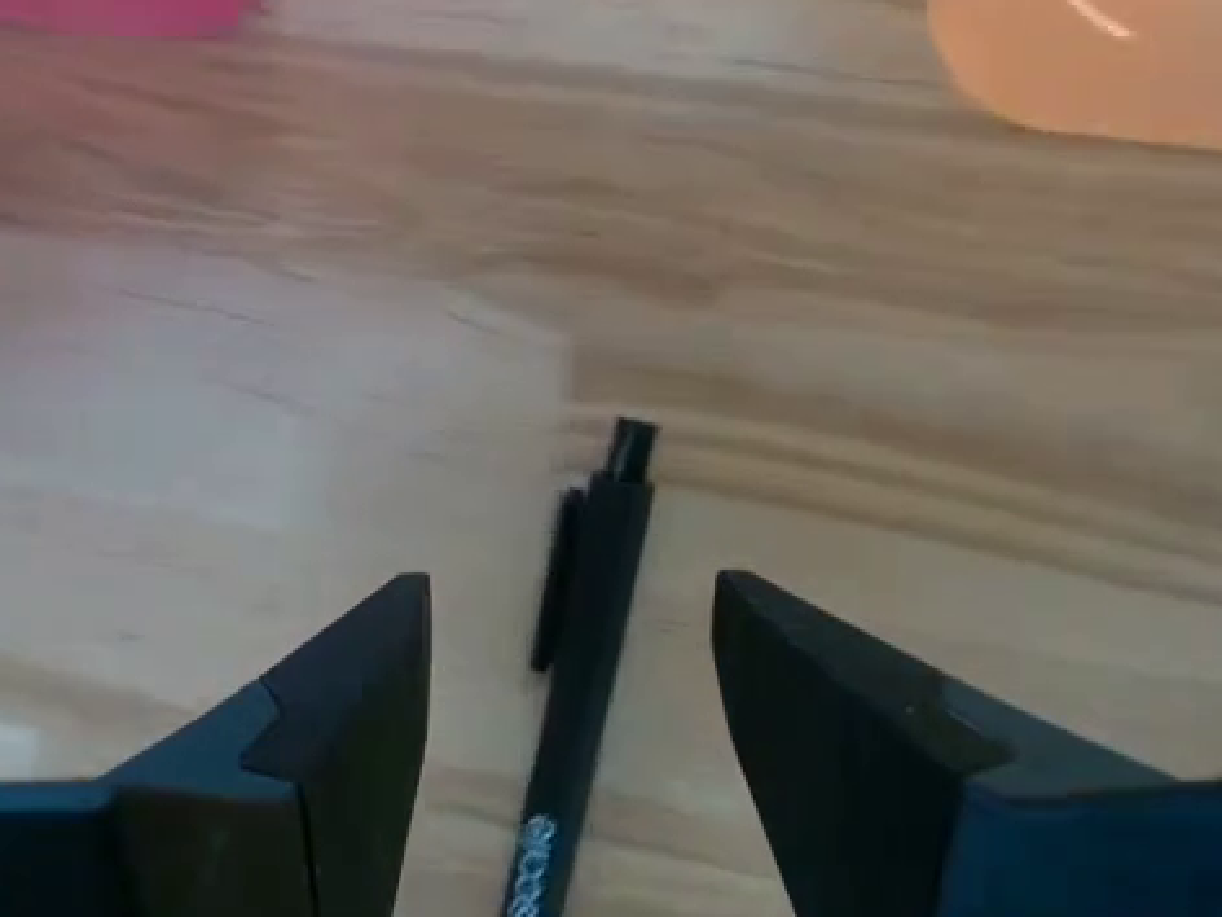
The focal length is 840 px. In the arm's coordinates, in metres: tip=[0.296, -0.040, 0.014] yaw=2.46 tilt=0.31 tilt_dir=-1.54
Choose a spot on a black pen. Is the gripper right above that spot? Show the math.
Black pen: at (586, 581)
Where the gripper would land: (600, 563)
Error right in the image ≈ -0.002 m
Error up in the image ≈ -0.003 m
Image right, in the arm's axes = (cos(yaw), sin(yaw)) = (cos(2.46), sin(2.46)) = (-0.777, 0.630)
Image up, in the arm's axes = (-sin(yaw), cos(yaw)) = (-0.630, -0.777)
Move = error right · image right + error up · image up = -0.002 · (-0.777, 0.630) + (-0.003) · (-0.630, -0.777) = (0.003, 0.001) m
Goal = tip + move = (0.296, -0.040) + (0.003, 0.001) = (0.299, -0.039) m
Distance to move = √(0.003² + 0.001²) = 0.003 m
Lined up (within 0.02 m)? 0.003 < 0.02, so yes
